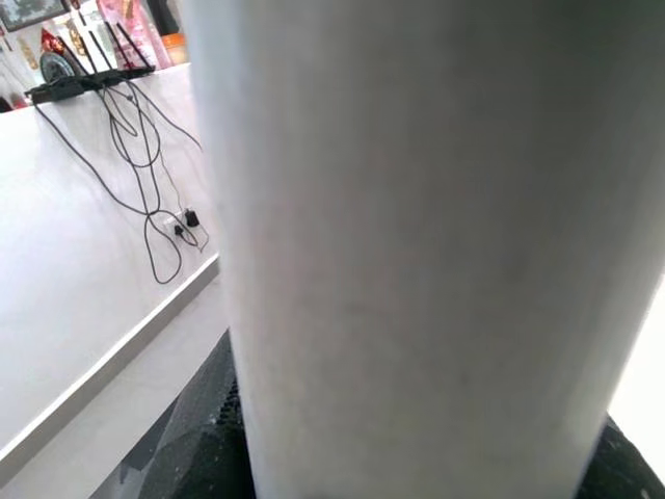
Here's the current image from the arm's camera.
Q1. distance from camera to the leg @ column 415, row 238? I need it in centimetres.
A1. Estimated at 4.5 centimeters.

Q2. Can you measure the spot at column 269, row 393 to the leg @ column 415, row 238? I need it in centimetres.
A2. Approximately 3.1 centimeters.

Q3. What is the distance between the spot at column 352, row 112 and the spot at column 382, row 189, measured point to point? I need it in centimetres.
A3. I get 0.8 centimeters.

